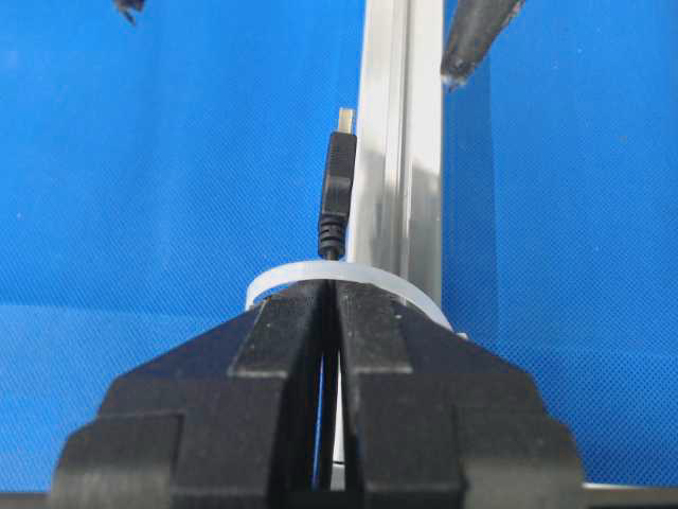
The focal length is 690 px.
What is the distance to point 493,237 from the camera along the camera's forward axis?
0.250 m

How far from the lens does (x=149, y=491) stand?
0.066 m

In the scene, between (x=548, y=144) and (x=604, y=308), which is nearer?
(x=604, y=308)

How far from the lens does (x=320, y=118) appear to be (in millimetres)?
278

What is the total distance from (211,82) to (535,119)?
5.25 inches

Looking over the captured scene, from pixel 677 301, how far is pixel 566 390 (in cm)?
5.4

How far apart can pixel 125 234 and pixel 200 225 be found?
28mm

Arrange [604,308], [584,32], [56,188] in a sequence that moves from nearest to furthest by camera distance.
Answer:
[604,308] < [56,188] < [584,32]

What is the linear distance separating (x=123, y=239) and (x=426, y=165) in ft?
0.369

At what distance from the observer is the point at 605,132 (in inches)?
10.69

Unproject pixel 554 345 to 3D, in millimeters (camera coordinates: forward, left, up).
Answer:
(231, -74, -27)

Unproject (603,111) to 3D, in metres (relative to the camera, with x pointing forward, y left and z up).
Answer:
(0.276, -0.108, 0.061)

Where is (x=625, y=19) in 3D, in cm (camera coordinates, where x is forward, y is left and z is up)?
(29.9, -12.6, 10.6)

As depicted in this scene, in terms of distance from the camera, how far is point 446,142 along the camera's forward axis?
0.270 m

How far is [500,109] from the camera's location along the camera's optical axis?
27.7 cm

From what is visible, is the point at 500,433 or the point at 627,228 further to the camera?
the point at 627,228

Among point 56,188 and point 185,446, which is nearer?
point 185,446

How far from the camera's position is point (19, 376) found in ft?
0.747

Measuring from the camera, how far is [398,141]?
241 mm

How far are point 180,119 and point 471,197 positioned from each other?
120mm

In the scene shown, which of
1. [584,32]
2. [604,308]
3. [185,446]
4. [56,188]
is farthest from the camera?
[584,32]

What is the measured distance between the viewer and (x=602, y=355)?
0.747 feet

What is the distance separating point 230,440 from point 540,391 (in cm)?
17.1
